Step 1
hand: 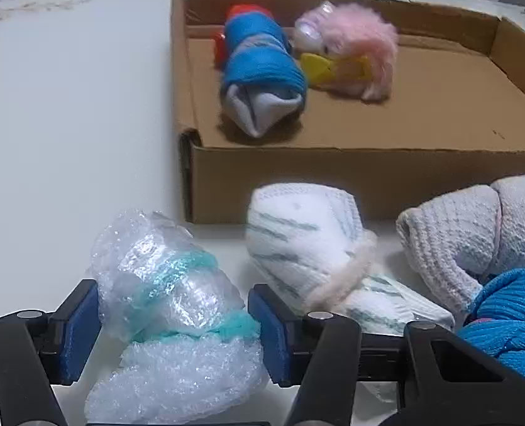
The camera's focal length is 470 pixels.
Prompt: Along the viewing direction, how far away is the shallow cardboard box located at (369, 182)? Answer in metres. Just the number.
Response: 0.208

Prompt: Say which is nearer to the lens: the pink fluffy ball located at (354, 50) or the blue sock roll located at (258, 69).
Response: blue sock roll

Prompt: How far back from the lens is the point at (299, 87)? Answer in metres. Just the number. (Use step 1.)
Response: 0.251

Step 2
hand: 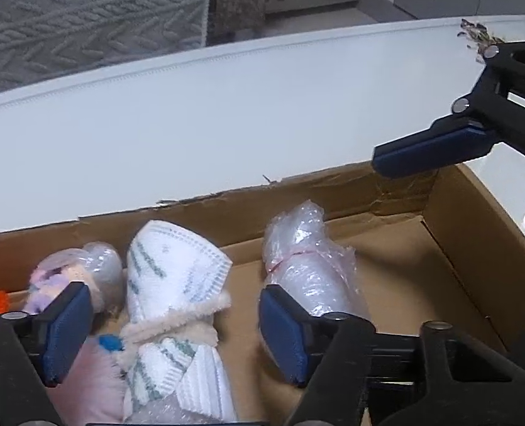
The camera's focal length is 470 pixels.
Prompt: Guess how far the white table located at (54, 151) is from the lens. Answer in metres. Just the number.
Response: 0.274

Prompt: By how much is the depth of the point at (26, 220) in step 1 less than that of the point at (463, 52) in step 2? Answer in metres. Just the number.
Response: 0.234

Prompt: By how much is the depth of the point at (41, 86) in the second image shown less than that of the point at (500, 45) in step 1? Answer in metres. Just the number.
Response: 0.067

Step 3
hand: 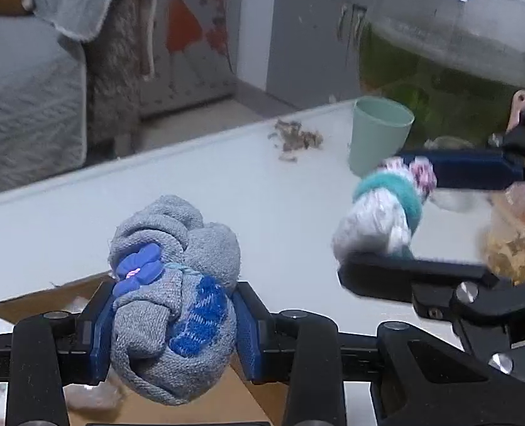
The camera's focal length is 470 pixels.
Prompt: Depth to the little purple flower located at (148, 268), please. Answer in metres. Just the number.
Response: 0.133

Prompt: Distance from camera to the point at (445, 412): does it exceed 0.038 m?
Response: yep

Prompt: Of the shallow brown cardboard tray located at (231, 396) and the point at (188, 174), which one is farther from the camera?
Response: point at (188, 174)

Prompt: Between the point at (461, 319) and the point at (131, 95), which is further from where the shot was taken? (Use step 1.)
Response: point at (131, 95)

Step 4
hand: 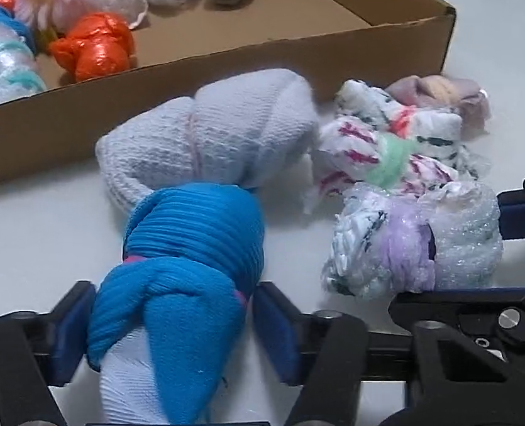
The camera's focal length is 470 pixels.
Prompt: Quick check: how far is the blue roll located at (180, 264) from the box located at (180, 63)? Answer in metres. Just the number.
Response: 0.122

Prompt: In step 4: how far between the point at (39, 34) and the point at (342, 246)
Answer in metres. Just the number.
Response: 0.259

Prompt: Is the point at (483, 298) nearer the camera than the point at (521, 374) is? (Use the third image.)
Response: nope

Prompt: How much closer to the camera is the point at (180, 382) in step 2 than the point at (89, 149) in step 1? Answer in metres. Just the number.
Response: 0.096

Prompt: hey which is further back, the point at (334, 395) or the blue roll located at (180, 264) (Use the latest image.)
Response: blue roll located at (180, 264)

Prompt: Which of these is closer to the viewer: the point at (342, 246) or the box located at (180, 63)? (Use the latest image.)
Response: point at (342, 246)

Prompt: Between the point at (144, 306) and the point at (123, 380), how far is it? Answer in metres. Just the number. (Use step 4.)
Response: 0.021

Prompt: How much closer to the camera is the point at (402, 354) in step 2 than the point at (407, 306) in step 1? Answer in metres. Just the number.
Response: 0.046

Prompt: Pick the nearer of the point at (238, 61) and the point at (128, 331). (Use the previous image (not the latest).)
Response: point at (128, 331)

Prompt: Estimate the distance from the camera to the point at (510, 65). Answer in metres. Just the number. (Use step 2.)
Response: 0.151

